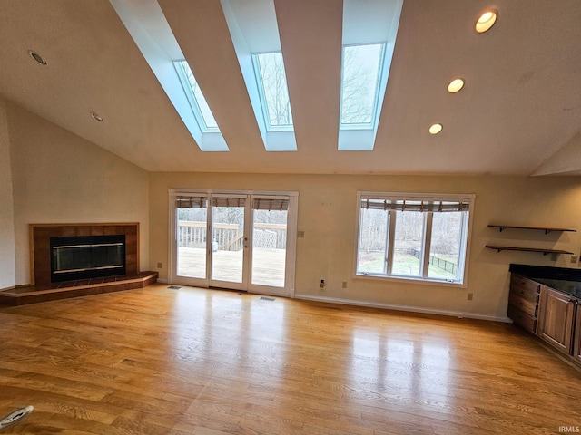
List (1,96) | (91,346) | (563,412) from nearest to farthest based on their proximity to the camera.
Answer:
(563,412), (91,346), (1,96)

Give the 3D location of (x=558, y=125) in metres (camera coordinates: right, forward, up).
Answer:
(3.10, 2.83, 1.06)

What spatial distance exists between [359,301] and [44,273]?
5.36m

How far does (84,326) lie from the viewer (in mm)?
3189

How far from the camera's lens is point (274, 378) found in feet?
7.83

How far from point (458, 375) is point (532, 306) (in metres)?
1.81

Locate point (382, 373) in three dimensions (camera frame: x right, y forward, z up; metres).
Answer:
(0.95, 2.52, -1.61)

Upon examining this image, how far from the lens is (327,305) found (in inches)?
166

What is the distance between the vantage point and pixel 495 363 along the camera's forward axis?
9.06ft

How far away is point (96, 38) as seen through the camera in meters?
2.46

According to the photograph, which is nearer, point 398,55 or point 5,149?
point 398,55

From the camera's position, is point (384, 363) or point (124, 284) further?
point (124, 284)

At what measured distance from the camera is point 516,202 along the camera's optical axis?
3777 millimetres

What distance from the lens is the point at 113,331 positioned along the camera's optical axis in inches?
123

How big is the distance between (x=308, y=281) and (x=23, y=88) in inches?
195

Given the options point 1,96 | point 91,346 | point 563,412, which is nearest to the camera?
point 563,412

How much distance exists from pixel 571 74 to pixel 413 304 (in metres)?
3.42

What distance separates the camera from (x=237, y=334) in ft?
10.4

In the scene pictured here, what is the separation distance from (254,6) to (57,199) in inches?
170

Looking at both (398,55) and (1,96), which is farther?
(1,96)

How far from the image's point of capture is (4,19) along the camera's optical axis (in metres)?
2.36

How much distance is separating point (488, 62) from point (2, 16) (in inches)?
182

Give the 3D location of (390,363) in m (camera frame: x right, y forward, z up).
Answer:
(1.10, 2.68, -1.61)
